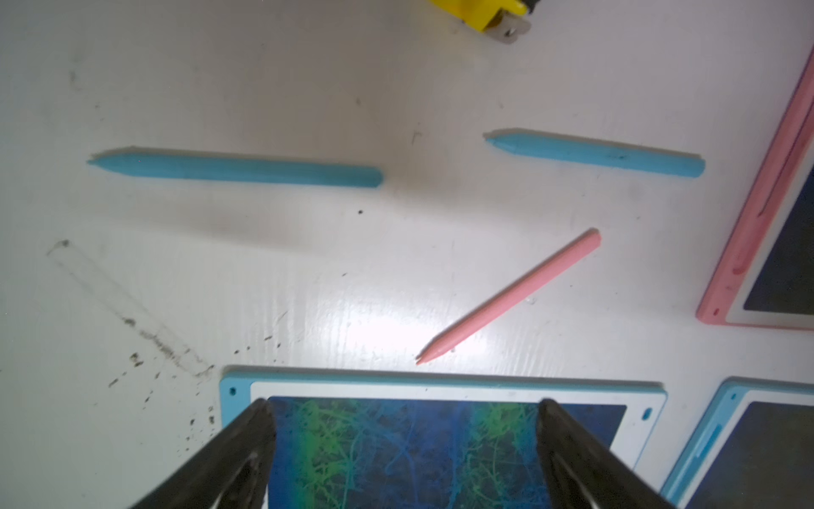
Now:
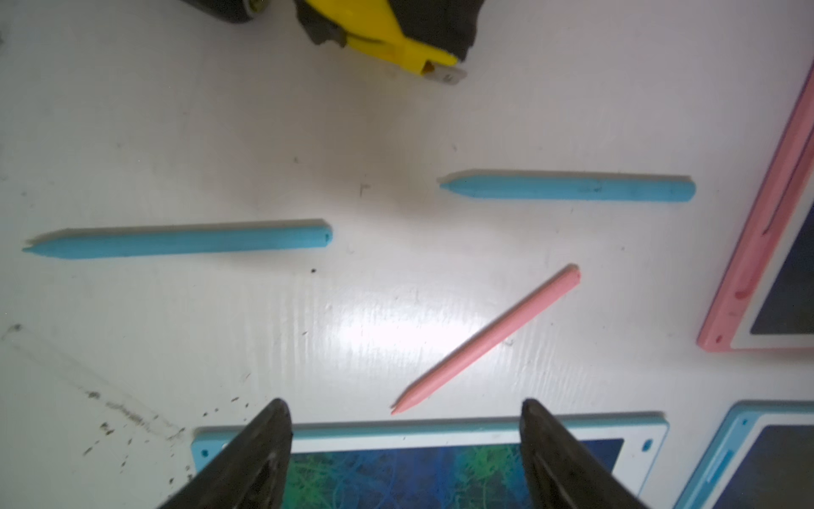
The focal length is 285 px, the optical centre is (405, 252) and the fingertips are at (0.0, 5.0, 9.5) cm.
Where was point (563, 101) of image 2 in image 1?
[598, 72]
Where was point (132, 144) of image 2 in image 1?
[206, 68]
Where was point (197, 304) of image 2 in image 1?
[246, 235]
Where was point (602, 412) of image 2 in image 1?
[609, 379]
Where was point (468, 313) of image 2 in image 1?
[496, 268]
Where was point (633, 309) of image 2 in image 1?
[642, 278]
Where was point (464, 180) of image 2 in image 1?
[507, 137]
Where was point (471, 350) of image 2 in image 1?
[496, 304]
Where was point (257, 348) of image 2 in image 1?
[296, 286]
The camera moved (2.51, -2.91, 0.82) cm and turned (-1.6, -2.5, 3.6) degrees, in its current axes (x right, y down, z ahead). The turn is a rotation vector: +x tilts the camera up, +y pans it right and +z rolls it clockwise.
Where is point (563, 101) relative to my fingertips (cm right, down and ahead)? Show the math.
Same point in image 1: (598, 72)
Lens distortion: small
With the camera's turn undone = (598, 72) rotated by (1.6, 2.5, -3.6) degrees = (608, 42)
Parallax in y = 42 - 101 = -59 px
Pixels from centre = 42 - 252 = -210 px
Depth = (focal length * move down - pixels from centre * move ahead) / parallax = (285 * (-2.91) - (-210) * 0.82) / (-59) = (-829.35 - (-172.2)) / (-59) = -657.15 / (-59) = 11.1 cm
Right of the camera: about 6.1 cm
Down from the camera: about -5.5 cm
Offset = (right, down, depth) - fingertips = (6.1, -5.5, 11.1) - (0.0, 5.0, 9.5) = (6.1, -10.5, 1.6) cm
Would closing now pinch that exact spot? no
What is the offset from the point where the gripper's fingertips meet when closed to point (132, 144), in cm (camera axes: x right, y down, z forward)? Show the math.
Same point in image 1: (206, 68)
Lens distortion: small
With the camera's turn undone = (206, 68) rotated by (1.6, 2.5, -3.6) degrees = (210, 75)
Parallax in x = 210 - 132 = 78 px
Pixels from centre = 210 - 405 = -195 px
Depth = (focal length * move right - pixels from centre * move ahead) / parallax = (285 * 2.51 - (-195) * 0.82) / 78 = (715.35 - (-159.9)) / 78 = 875.25 / 78 = 11.2 cm
Right of the camera: about -10.8 cm
Down from the camera: about -4.0 cm
Offset = (right, down, depth) - fingertips = (-10.8, -4.0, 11.2) - (0.0, 5.0, 9.5) = (-10.8, -9.0, 1.7) cm
Would closing now pinch that exact spot? no
